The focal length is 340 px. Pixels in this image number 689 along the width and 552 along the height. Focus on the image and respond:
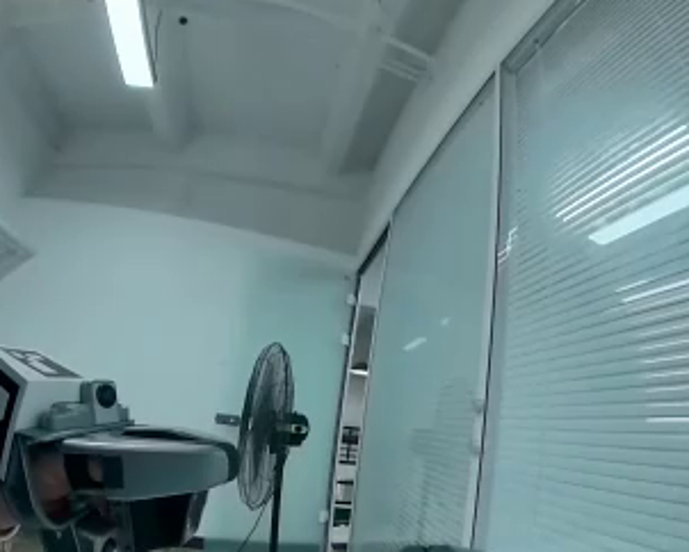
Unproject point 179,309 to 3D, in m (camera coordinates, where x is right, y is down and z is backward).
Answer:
(-1.272, 0.204, -2.626)

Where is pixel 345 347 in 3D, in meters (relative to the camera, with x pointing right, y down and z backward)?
(0.000, 0.543, -2.620)

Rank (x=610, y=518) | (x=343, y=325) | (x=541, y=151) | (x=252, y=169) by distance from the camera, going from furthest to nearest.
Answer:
(x=252, y=169)
(x=343, y=325)
(x=541, y=151)
(x=610, y=518)

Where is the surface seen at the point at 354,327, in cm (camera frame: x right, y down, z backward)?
(7.3, 38.4, -262.0)

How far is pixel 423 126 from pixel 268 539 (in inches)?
110.42

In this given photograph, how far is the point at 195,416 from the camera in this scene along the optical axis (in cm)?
232.0

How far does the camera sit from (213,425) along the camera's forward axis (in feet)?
7.549

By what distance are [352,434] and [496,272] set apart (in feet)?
6.340

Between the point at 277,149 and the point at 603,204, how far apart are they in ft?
10.356

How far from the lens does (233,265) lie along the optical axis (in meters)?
2.803

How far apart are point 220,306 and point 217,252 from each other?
46.1 cm

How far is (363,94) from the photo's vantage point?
2479 mm

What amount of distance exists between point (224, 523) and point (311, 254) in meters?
2.144

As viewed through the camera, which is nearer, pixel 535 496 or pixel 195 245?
pixel 535 496

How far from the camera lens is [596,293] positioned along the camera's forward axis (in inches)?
19.94

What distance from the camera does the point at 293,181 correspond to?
3.199 meters

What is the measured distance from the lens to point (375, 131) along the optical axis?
294.7 cm

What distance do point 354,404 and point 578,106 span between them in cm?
226.3

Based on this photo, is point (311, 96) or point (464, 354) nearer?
point (464, 354)

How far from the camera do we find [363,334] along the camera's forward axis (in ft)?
8.664

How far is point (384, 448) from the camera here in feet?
4.159

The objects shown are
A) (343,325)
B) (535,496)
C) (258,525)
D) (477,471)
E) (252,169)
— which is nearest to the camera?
(535,496)

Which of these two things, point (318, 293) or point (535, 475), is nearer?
point (535, 475)
